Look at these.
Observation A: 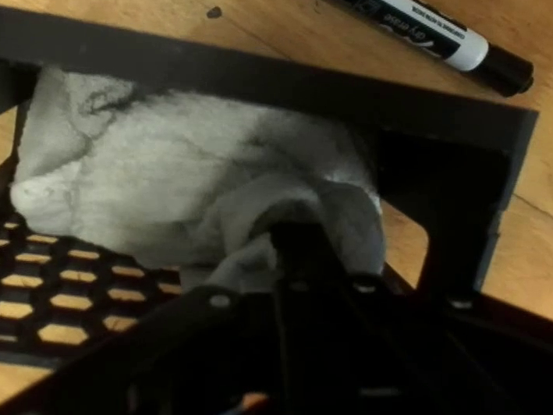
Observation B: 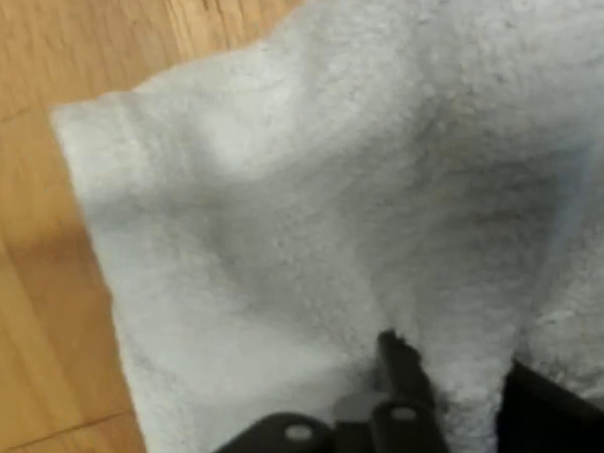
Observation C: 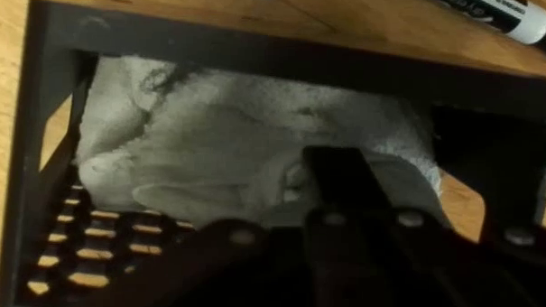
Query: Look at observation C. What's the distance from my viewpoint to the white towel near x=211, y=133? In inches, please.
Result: 7.9 inches.
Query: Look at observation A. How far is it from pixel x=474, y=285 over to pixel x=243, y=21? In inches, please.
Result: 5.9 inches.
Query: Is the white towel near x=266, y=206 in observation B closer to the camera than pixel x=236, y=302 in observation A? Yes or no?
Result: No.
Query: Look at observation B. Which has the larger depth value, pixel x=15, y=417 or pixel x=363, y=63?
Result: Pixel x=15, y=417.
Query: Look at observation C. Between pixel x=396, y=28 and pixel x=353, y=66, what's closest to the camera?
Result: Pixel x=353, y=66.
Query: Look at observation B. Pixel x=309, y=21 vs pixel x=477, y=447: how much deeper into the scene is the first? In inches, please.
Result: 1.6 inches.
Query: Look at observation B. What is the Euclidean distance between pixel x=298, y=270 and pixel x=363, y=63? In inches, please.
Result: 2.0 inches.
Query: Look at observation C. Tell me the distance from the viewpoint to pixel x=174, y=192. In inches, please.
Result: 7.8 inches.
